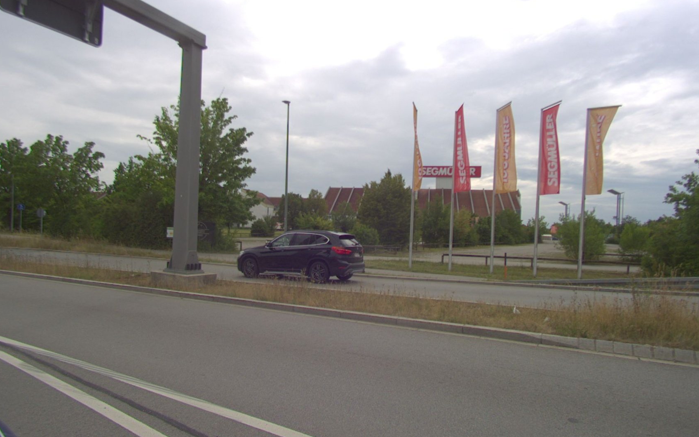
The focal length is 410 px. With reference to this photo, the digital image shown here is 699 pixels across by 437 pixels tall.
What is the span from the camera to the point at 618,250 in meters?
35.3

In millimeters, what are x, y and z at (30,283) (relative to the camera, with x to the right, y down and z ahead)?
(-9401, 1842, 11563)

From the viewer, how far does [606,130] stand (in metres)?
19.1

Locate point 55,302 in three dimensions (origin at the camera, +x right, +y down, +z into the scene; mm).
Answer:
(-6254, 1740, 8351)

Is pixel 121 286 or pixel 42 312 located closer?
pixel 42 312

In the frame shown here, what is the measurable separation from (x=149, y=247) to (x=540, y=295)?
23634mm

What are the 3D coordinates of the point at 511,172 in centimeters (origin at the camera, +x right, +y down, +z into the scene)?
(759, -210, 1990)

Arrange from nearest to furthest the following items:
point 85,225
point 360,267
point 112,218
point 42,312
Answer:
point 42,312 → point 360,267 → point 112,218 → point 85,225

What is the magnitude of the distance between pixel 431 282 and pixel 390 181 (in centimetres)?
3336

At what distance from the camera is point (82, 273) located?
43.8ft

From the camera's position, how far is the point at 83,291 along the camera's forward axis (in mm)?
9678

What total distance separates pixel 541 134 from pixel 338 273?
14169mm

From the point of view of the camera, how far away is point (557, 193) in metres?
19.9

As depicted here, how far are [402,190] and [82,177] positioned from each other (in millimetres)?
31022

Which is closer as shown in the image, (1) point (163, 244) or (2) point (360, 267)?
(2) point (360, 267)

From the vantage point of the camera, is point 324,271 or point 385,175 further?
point 385,175

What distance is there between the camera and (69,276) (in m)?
12.2

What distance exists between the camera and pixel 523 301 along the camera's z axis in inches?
362

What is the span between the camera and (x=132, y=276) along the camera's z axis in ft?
42.2

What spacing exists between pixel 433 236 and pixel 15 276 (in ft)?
190

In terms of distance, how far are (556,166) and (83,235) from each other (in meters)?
32.6

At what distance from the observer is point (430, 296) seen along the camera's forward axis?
9.56m

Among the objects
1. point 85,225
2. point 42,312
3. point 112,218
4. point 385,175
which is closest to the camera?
point 42,312
